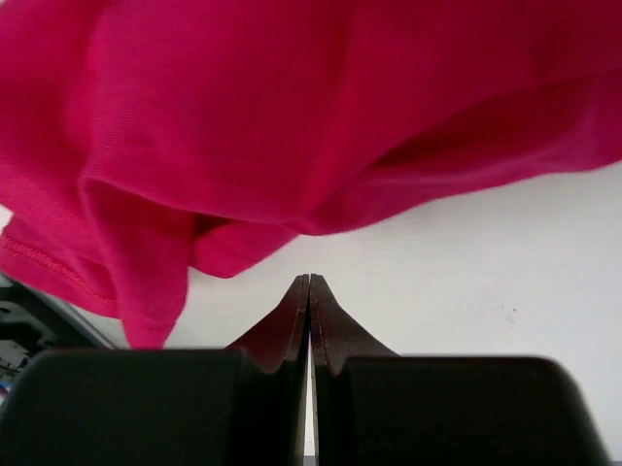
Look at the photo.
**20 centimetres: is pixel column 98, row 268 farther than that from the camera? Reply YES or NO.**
NO

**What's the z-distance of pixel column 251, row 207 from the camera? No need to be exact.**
12 centimetres

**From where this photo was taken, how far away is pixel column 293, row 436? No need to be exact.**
6 centimetres

